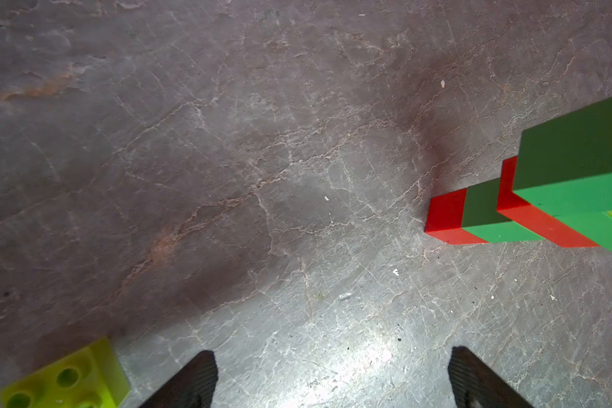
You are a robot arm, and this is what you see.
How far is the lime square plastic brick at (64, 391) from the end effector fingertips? roughly 12.1 cm
